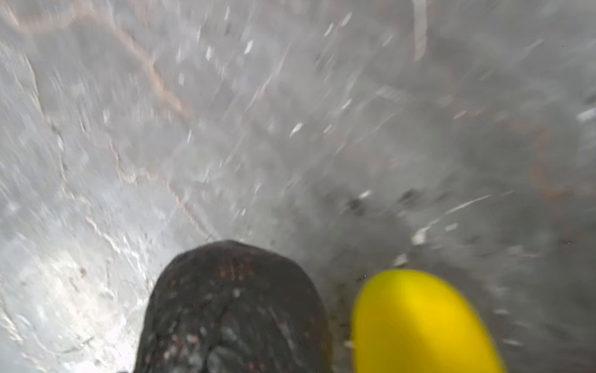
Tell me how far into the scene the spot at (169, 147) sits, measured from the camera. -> 18.8 centimetres.
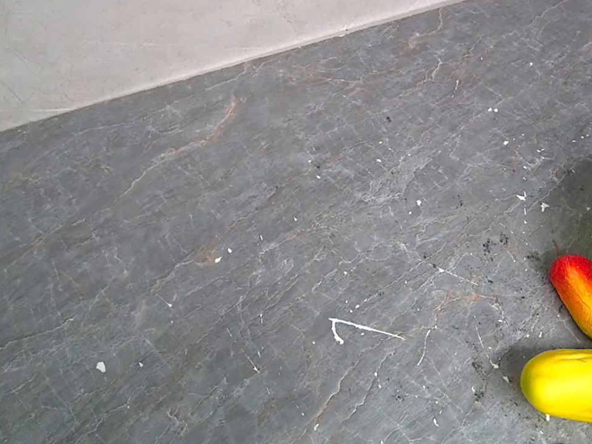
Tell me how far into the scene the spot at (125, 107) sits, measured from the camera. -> 56.0 centimetres.
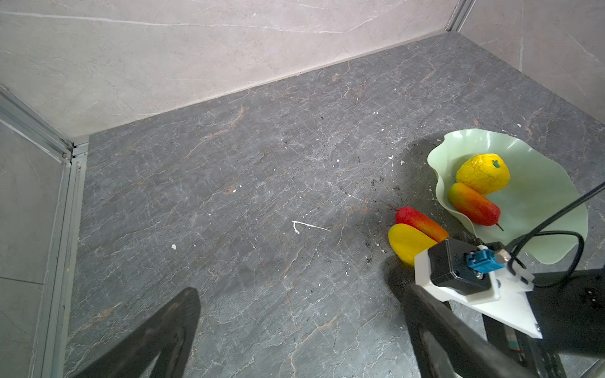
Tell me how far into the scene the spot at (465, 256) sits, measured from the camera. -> 17.6 centimetres.
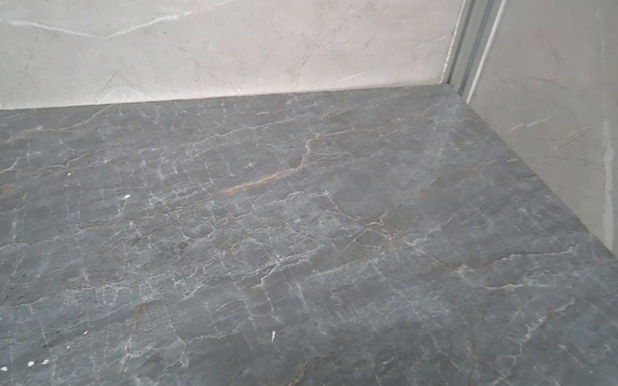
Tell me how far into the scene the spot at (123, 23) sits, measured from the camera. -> 36.4 centimetres.
